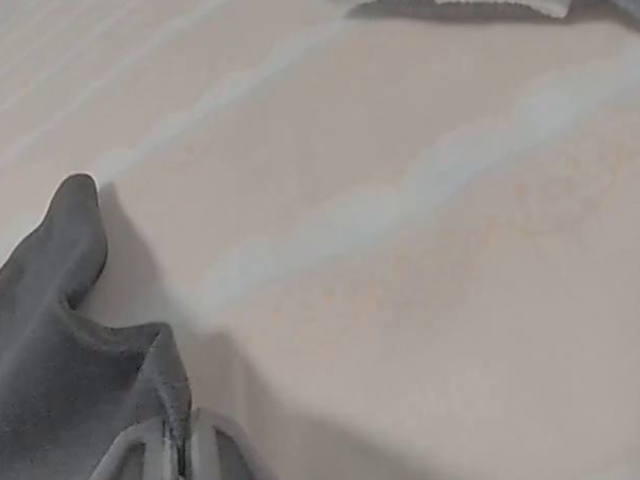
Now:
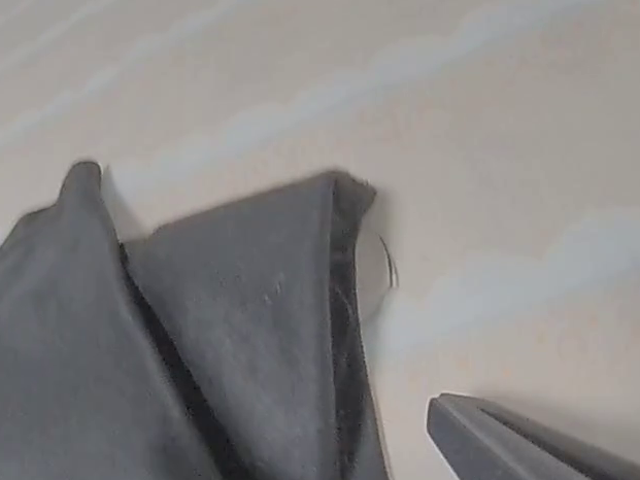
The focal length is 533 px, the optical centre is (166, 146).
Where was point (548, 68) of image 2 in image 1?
out of view
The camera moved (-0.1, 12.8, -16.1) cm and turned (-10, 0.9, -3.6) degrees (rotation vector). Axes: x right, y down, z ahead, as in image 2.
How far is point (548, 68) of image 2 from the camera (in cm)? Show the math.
Match in image 1: out of view, so can't triangulate
Depth by eye ~ 12.7 cm
